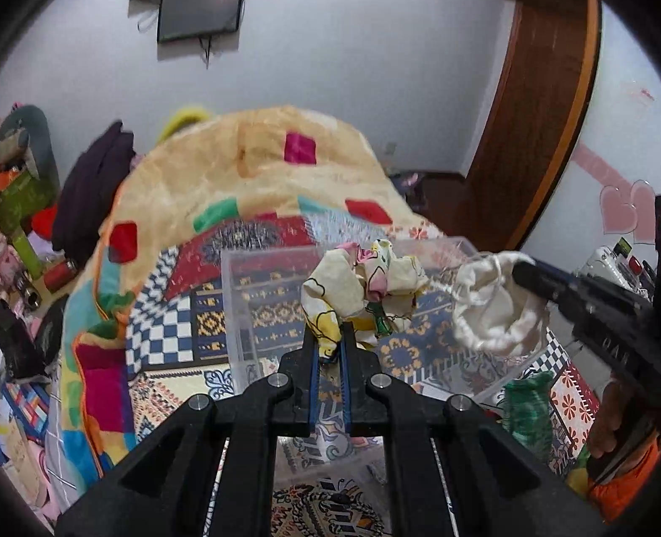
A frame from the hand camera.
> Could you estimate how far the surface at (416,62) is from the camera? Give it in mm. Reply in plain English.
The surface at (416,62) lies at roughly 1187 mm from the camera.
> Order the surface at (482,293) and the surface at (367,302) by distance to the camera: which is closest? Reply in plain English.
Weighing the surface at (482,293) against the surface at (367,302) for camera distance, the nearer is the surface at (367,302).
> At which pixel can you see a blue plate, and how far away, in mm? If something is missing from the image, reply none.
none
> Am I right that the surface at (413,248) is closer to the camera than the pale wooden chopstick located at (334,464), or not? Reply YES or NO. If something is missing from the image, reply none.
none
